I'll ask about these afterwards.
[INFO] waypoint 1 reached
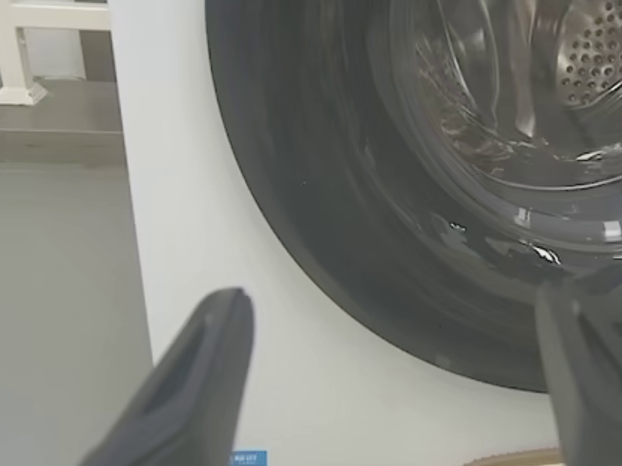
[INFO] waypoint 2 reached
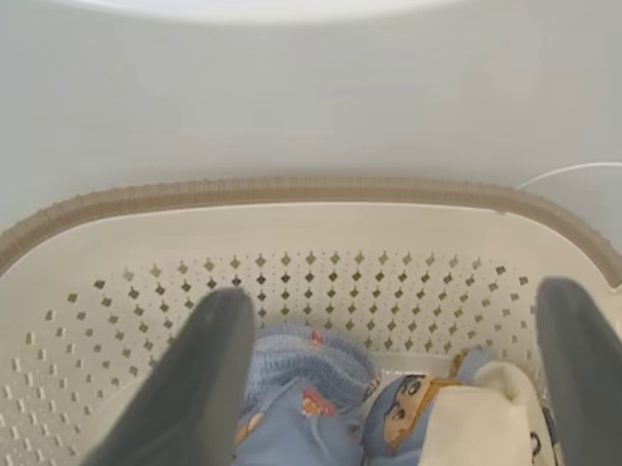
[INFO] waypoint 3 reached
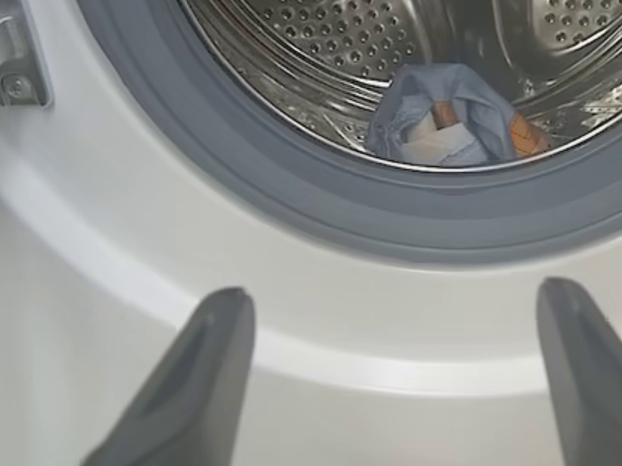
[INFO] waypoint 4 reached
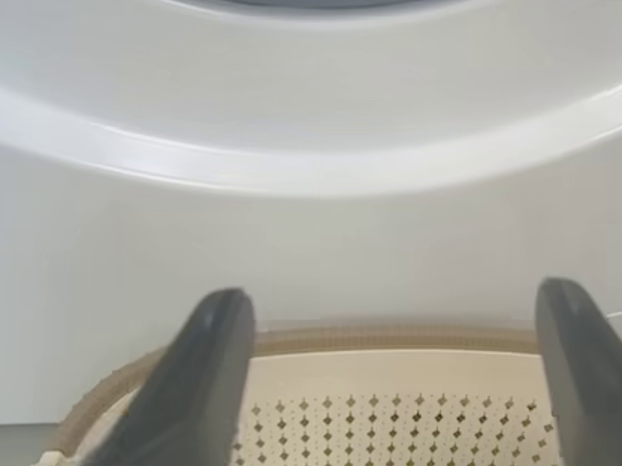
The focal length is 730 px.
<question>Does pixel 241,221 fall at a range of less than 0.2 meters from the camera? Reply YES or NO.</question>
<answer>NO</answer>
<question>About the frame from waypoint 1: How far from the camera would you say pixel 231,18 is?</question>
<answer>0.385 meters</answer>
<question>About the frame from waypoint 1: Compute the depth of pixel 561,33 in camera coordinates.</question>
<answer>0.457 meters</answer>
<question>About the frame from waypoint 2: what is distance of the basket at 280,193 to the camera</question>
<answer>0.349 meters</answer>
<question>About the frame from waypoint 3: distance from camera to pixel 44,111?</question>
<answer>0.358 meters</answer>
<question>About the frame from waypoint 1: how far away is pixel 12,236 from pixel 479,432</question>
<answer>0.796 meters</answer>
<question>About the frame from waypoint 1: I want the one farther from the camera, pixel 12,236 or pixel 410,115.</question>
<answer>Pixel 12,236</answer>
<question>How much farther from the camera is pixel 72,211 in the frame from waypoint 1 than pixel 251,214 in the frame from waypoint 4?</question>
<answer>0.860 meters</answer>
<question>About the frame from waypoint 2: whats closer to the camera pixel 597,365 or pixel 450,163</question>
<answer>Pixel 597,365</answer>
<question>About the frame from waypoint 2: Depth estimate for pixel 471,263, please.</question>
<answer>0.379 meters</answer>
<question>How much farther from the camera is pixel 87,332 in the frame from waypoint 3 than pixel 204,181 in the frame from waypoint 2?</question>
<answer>0.062 meters</answer>
